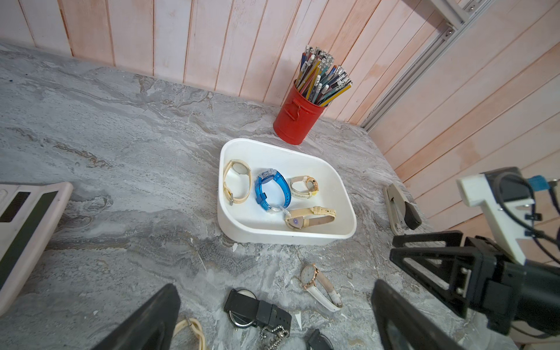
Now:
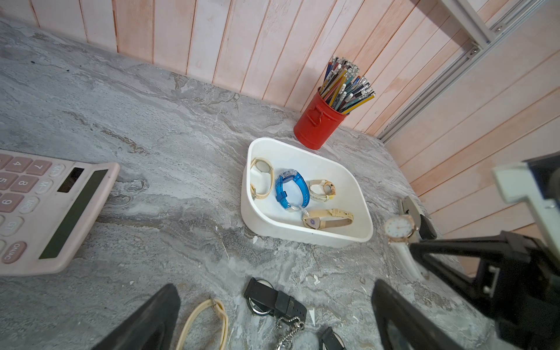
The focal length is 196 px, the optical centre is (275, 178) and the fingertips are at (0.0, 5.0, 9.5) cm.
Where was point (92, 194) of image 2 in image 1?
[39, 221]
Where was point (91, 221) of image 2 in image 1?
[38, 250]
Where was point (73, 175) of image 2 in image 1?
[17, 201]
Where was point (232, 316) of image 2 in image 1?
[211, 333]
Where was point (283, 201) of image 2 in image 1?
[263, 203]
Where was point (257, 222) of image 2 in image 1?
[234, 230]
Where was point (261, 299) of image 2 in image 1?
[242, 311]
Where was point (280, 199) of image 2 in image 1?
[259, 201]
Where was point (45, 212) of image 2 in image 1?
out of view
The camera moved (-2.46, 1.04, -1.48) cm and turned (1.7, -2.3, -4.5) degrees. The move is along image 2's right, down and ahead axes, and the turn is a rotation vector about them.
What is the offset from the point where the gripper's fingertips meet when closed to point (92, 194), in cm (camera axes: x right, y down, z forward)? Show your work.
Same point in image 1: (39, 221)
Lens distortion: small
With the camera's turn undone = (39, 221) rotated by (-1.7, 2.3, 4.5) degrees = (54, 207)
Disparity in x = 54 - 92 = -38 px
Pixels from centre = 54 - 275 = -221 px
Depth = (focal length × move right - pixels from centre × move ahead) / disparity = (196 × (-2.46) - (-221) × (-1.48)) / (-38) = (-482.16 - 327.08) / (-38) = -809.24 / (-38) = 21.3 cm
Right of the camera = (x - centre x) × depth / focal length = (92 - 275) × 21.3 / 196 = -19.9 cm
Down from the camera = (y - centre y) × depth / focal length = (194 - 178) × 21.3 / 196 = 1.7 cm
From the fingertips = (right, down, depth) - fingertips = (-19.9, 1.7, 21.3) - (0.0, 5.0, 9.5) = (-19.9, -3.3, 11.8) cm
Between the fingers? no
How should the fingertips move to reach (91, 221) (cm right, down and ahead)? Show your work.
Same point in image 1: (38, 250)
Lens distortion: small
With the camera's turn undone = (38, 250) rotated by (-1.7, 2.3, 4.5) degrees = (50, 235)
Disparity in x = 50 - 91 = -41 px
Pixels from centre = 50 - 275 = -225 px
Depth = (focal length × move right - pixels from centre × move ahead) / disparity = (196 × (-2.46) - (-225) × (-1.48)) / (-41) = (-482.16 - 333) / (-41) = -815.16 / (-41) = 19.9 cm
Right of the camera ≈ -18.7 cm
Down from the camera ≈ 4.0 cm
From the fingertips = (right, down, depth) - fingertips = (-18.7, 4.0, 19.9) - (0.0, 5.0, 9.5) = (-18.7, -1.0, 10.4) cm
Between the fingers? no
